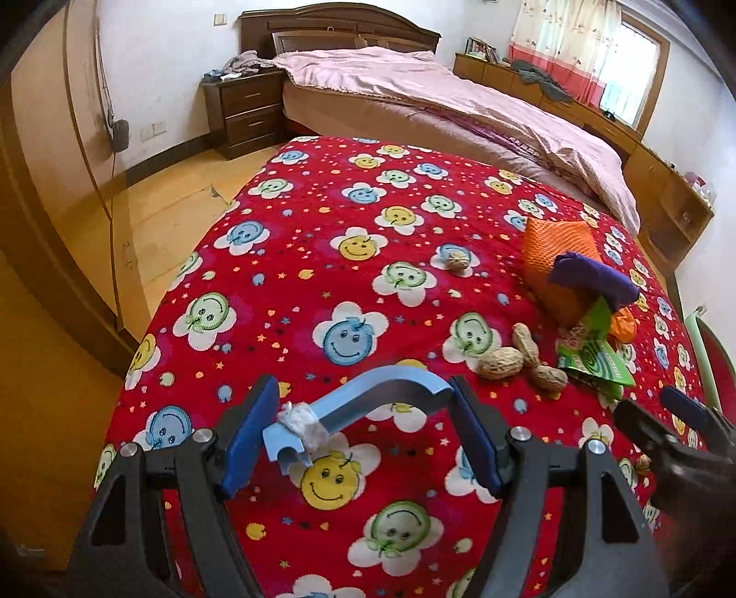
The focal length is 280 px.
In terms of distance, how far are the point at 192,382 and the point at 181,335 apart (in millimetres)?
32

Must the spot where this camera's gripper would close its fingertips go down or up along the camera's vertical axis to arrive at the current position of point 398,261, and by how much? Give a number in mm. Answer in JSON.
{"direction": "up", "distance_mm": 64}

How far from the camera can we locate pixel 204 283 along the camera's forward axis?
0.163m

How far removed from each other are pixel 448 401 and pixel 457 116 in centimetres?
107.5

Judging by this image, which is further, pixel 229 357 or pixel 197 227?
pixel 197 227

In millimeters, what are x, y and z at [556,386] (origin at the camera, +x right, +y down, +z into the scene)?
(114, 49, 135)

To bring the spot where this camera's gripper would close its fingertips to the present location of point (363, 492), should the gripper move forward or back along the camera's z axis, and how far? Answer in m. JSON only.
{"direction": "back", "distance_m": 0.025}

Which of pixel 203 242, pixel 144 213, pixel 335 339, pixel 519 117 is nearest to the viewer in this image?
pixel 335 339

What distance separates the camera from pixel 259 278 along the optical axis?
0.170 meters

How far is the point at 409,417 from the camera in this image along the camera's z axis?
130 millimetres

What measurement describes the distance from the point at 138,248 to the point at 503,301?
134.8cm

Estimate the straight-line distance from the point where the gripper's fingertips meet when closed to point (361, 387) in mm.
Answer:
29

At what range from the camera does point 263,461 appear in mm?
109

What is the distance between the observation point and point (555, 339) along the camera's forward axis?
0.540 feet

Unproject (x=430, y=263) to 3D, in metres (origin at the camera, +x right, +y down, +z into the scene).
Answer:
(0.047, -0.029, 0.198)

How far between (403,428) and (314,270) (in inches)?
4.30

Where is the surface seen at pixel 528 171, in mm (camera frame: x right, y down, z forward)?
(524, -425, 724)

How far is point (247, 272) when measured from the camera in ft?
0.568

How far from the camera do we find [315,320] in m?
0.158

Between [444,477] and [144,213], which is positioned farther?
[144,213]

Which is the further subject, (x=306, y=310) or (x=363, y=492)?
(x=306, y=310)

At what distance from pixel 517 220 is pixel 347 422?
25.8 cm

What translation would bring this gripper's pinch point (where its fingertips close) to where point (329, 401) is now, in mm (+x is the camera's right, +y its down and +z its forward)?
(-13, 0, -33)

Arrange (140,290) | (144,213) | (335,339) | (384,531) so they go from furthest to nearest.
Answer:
(144,213), (140,290), (335,339), (384,531)

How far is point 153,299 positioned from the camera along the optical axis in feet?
2.607

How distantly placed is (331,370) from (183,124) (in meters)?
1.998

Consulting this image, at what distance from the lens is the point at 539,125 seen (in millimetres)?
969
